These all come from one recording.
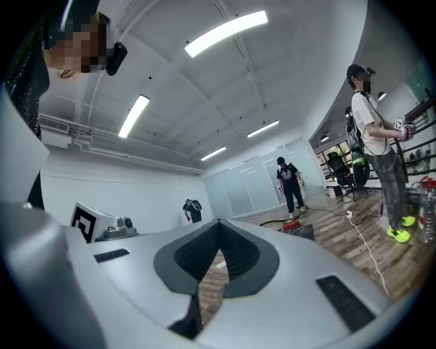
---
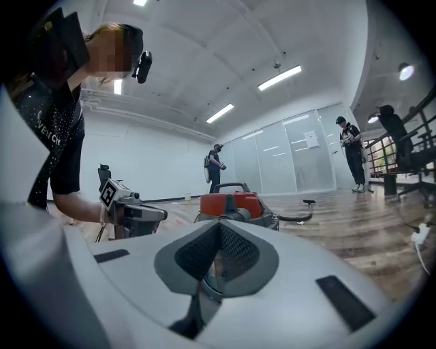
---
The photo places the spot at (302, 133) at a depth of 2.58m.
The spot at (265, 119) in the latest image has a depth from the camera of 3.44m.
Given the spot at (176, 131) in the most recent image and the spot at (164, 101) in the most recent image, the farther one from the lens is the spot at (176, 131) in the most recent image.
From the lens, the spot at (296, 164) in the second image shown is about 2.72m away.
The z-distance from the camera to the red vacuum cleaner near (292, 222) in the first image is 1.21m.
